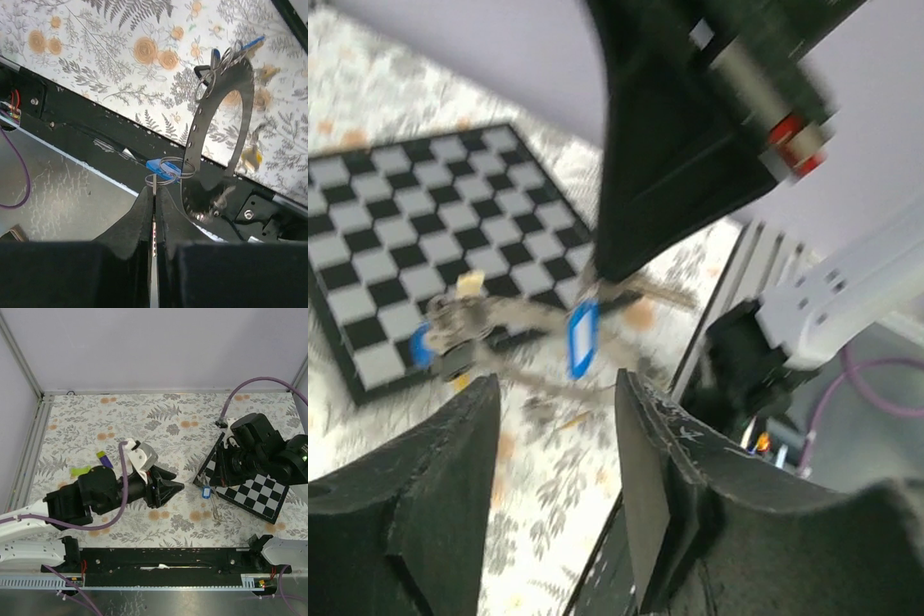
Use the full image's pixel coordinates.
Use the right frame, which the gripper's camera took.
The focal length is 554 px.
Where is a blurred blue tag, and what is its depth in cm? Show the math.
Pixel: (580, 339)
Endpoints: (579, 379), (584, 296)
Span in pixels = √((584 - 579)² + (379 - 296)²) = 83 px
Physical span ≈ 4.0 cm
Distance from the camera = focal length × physical span / span in pixels = 554 × 4.0 / 83 = 26.7 cm
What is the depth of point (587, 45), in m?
0.706
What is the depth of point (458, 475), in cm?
9.0
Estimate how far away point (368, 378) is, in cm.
48.4
